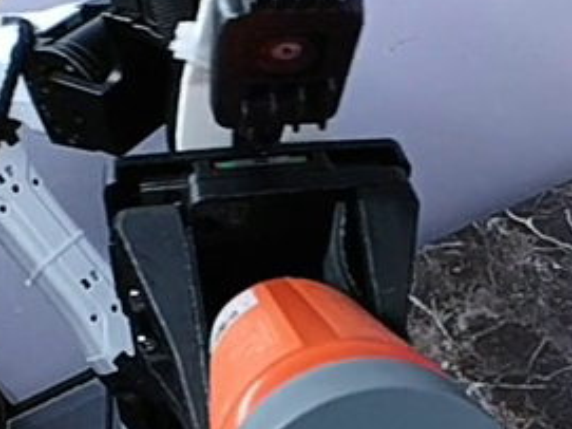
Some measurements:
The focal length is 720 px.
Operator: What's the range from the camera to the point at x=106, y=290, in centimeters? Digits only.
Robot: 54.4
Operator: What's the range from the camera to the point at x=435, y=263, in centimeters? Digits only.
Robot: 76.3
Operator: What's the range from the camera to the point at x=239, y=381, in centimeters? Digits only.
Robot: 13.1
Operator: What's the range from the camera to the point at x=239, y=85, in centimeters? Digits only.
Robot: 18.4
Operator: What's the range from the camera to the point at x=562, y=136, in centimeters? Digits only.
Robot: 83.5
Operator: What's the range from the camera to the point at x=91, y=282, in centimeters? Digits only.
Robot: 54.4
